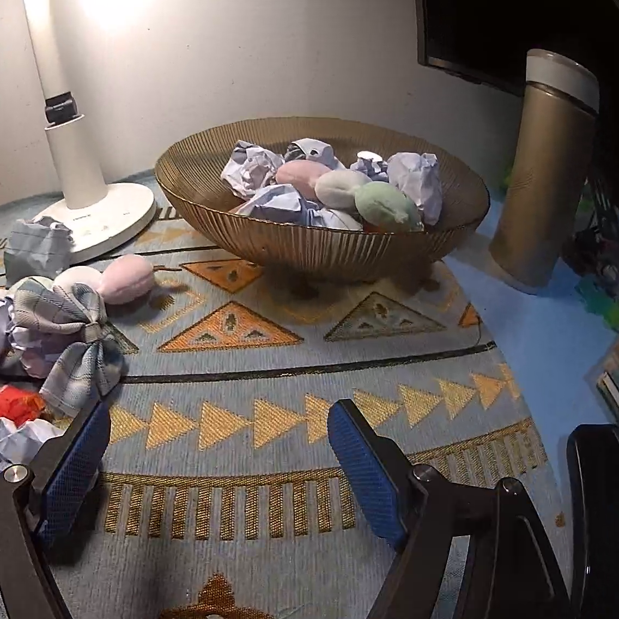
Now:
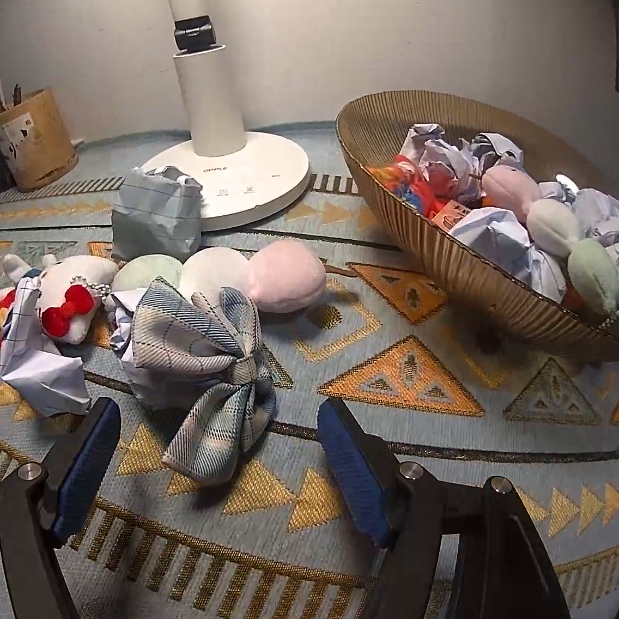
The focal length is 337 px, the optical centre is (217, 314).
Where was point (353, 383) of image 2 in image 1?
[184, 340]
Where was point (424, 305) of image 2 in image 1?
[242, 279]
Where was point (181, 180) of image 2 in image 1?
[53, 225]
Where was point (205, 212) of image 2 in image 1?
[73, 250]
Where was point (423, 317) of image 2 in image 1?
[241, 287]
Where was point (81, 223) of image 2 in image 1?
out of view
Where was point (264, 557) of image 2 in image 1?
[131, 473]
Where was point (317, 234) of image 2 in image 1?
[158, 250]
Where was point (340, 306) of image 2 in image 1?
[174, 294]
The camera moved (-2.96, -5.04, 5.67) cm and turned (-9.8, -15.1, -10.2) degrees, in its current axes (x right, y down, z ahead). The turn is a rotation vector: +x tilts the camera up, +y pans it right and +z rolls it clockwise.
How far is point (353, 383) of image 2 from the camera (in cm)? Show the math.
Same point in image 1: (184, 340)
Lens distortion: too large to triangulate
Estimated depth ≈ 14.7 cm
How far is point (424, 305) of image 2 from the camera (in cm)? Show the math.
Same point in image 1: (242, 279)
Lens distortion: too large to triangulate
Estimated depth ≈ 16.5 cm
